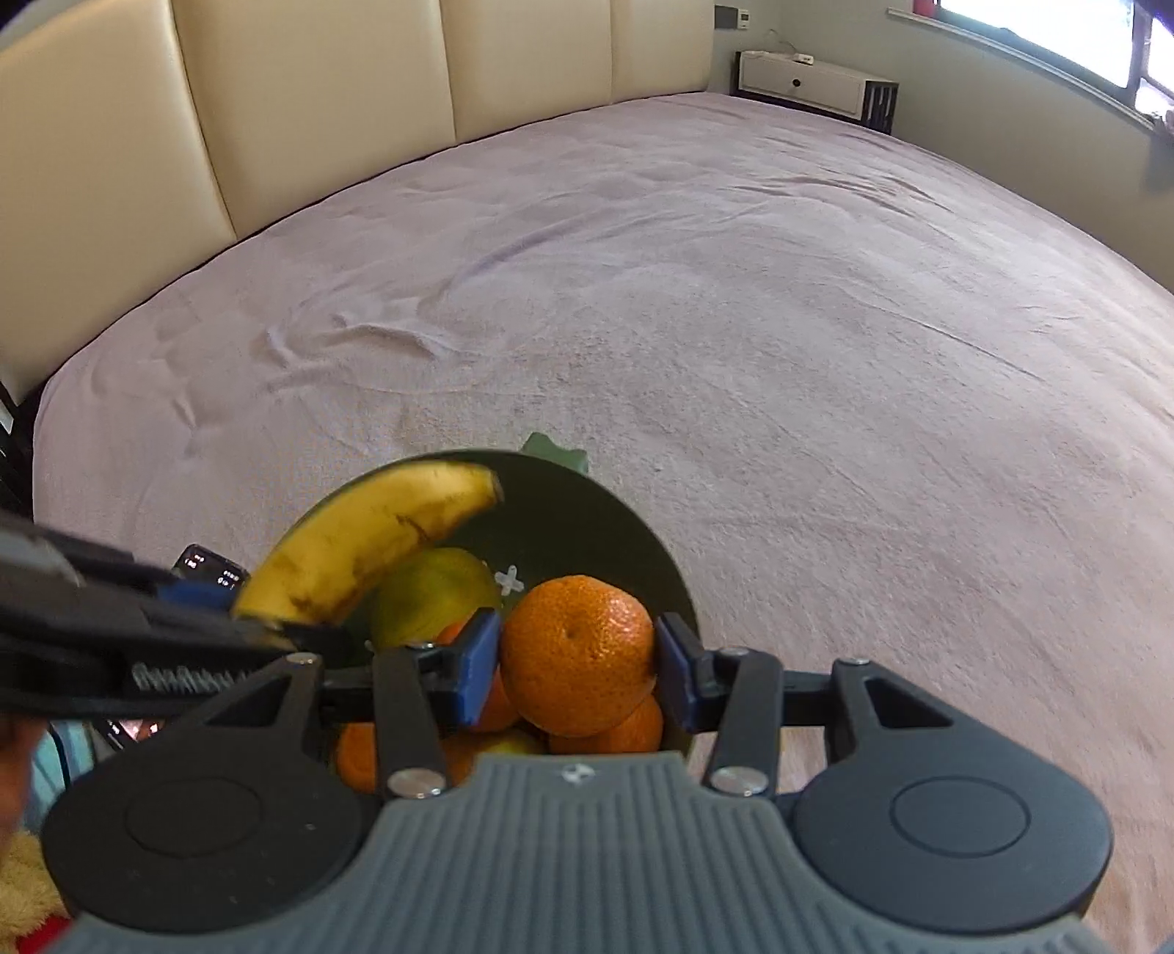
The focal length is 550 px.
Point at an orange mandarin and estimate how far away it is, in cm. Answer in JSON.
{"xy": [580, 654], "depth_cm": 12.7}
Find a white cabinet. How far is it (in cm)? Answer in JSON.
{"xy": [815, 74], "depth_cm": 125.6}
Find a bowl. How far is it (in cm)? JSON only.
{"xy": [588, 507], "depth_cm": 24.8}
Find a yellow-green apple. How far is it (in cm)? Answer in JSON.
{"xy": [434, 595], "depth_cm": 23.2}
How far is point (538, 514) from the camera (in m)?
0.268
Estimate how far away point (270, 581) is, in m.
0.169
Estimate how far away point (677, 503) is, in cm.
33.1
